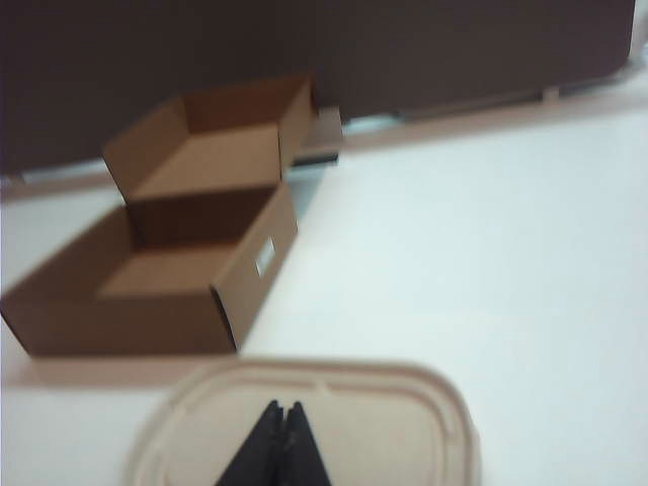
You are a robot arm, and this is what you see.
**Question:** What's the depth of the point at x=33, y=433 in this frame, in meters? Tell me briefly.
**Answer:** Measured from the camera, the point at x=33, y=433 is 0.331 meters away.

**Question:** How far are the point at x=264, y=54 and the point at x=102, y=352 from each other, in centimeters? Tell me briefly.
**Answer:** Going straight from the point at x=264, y=54 to the point at x=102, y=352 covers 50.5 centimeters.

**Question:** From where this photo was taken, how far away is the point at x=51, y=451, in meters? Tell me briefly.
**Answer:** Measured from the camera, the point at x=51, y=451 is 0.314 meters away.

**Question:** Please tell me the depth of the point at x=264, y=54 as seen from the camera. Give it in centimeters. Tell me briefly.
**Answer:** Relative to the camera, the point at x=264, y=54 sits at a depth of 70.6 centimeters.

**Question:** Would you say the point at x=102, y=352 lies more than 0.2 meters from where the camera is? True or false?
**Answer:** true

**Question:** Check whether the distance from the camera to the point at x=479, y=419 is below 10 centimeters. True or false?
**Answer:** false

